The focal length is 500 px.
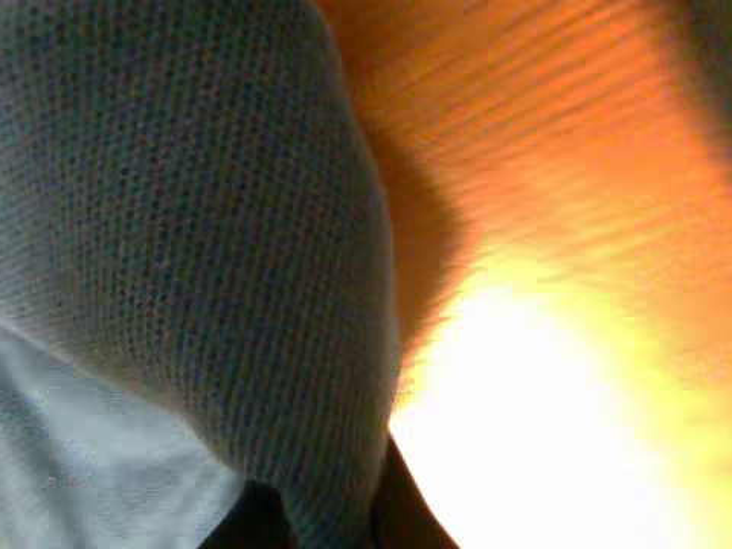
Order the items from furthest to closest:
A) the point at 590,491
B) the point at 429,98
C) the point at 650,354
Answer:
1. the point at 590,491
2. the point at 650,354
3. the point at 429,98

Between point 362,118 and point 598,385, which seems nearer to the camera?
point 362,118

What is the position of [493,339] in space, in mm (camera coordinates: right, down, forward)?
(38, 19, 150)

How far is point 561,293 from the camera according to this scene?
0.14 m

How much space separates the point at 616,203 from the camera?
12.8cm

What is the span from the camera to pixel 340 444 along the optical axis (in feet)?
0.25

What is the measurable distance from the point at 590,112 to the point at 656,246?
40mm

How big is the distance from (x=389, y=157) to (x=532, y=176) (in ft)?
0.12

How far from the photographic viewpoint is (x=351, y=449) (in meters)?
0.08

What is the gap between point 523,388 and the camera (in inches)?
6.13

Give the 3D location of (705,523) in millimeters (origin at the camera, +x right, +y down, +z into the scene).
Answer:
(112, 82, 169)

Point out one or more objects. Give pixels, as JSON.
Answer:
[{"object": "blue fabric", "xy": [159, 261]}]

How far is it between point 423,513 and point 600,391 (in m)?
0.11

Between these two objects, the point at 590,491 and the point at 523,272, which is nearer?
the point at 523,272

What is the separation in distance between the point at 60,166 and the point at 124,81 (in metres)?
0.02

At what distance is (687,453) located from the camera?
0.16 meters

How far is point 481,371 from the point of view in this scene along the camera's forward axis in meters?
0.15

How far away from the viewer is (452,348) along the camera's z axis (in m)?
0.15
